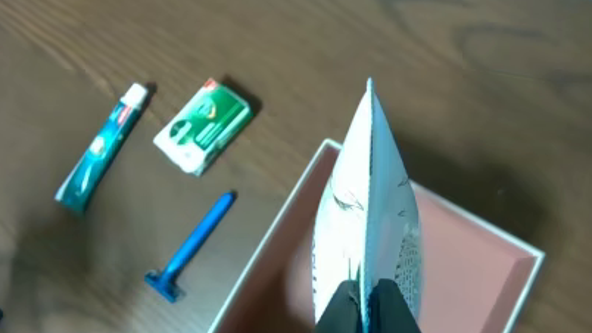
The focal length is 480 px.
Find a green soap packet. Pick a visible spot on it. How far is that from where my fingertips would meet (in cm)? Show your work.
Where the fingertips would meet: pixel (362, 319), depth ≈ 9.5 cm
Green soap packet: pixel (215, 114), depth ≈ 48.0 cm
Forward = object depth - fingertip depth = 48.0 - 9.5 = 38.5 cm
Right of the fingertips ≈ -14.8 cm
Down from the fingertips ≈ -6.4 cm
Straight-line distance = sqrt(forward^2 + right^2 + down^2) = sqrt(38.5^2 + (-14.8)^2 + (-6.4)^2) = 41.7 cm
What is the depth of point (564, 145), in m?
0.463
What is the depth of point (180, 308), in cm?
45.8
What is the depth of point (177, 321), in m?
0.455
